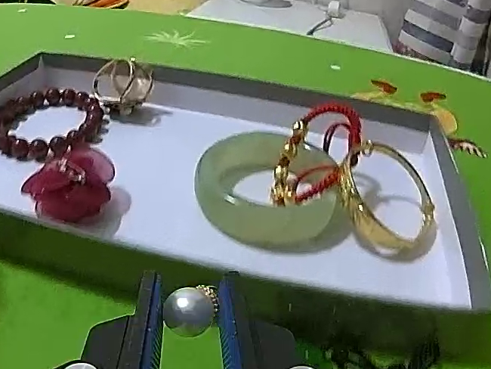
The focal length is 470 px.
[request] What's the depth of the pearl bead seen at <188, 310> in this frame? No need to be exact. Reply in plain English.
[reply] Close to 12 centimetres.
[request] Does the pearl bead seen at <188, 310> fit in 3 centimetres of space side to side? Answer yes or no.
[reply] Yes
